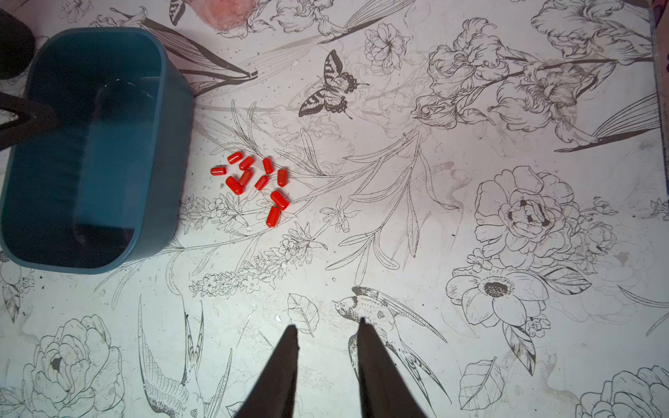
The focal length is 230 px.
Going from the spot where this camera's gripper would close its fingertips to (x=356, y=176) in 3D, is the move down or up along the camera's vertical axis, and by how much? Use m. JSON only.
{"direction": "up", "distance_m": 0.082}

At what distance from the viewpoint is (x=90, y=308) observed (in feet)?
0.960

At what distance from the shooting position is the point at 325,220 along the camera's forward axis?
0.277 meters

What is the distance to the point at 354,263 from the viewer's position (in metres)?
0.268

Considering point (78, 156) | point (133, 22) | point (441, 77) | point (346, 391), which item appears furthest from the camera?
point (133, 22)

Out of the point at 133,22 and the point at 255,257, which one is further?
the point at 133,22

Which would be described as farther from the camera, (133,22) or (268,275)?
(133,22)

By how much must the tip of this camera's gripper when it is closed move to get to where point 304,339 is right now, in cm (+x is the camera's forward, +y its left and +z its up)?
(16.8, 2.8, -9.0)

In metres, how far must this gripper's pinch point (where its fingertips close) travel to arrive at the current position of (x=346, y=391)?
0.209

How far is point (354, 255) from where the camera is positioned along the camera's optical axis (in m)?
0.269

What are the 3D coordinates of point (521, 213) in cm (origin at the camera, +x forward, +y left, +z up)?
(25.6, -21.1, -0.9)

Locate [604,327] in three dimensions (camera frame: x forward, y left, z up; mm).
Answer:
(236, -278, -116)

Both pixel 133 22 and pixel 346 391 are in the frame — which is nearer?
pixel 346 391

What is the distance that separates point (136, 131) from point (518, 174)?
0.474m

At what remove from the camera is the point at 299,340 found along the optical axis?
26.4 cm

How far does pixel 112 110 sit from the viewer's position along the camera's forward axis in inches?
12.59

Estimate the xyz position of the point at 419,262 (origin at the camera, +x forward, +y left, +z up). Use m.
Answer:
(0.261, -0.101, -0.060)

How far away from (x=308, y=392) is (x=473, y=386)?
17.2cm

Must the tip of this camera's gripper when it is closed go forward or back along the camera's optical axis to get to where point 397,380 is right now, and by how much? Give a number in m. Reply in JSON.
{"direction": "back", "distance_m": 0.029}

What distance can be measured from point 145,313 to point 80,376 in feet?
0.343

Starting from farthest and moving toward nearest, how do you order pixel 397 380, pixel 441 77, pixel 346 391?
pixel 441 77 > pixel 346 391 > pixel 397 380

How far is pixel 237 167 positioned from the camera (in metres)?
0.294

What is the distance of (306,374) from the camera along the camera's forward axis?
0.849 ft

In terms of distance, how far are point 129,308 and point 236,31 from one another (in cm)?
35.9

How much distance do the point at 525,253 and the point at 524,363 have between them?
103mm

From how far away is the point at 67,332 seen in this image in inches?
11.50

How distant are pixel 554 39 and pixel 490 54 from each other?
0.239 ft
